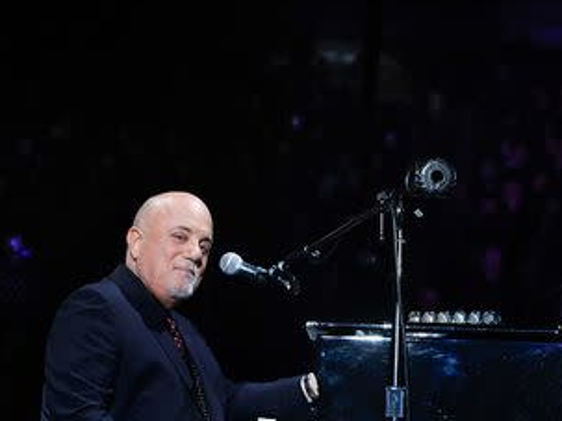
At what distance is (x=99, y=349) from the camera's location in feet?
24.8

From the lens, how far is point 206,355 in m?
8.60

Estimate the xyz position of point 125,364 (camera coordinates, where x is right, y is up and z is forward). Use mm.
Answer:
(-438, -433, 7670)

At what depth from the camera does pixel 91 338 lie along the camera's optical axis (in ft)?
24.8

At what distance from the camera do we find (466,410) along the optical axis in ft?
21.1

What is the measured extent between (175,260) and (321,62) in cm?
917

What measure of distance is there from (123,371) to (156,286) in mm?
725

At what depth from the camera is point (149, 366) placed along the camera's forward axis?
7.68 m

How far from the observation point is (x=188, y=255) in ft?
27.5

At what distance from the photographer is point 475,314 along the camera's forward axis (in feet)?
21.9

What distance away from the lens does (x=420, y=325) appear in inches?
253

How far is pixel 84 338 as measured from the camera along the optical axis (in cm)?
756

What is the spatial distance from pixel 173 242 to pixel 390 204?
7.70 feet

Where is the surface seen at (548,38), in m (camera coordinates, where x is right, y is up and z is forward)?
(1.82, 1.18, 18.51)

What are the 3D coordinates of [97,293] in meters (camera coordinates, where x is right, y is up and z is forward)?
(-0.52, -0.24, 7.71)
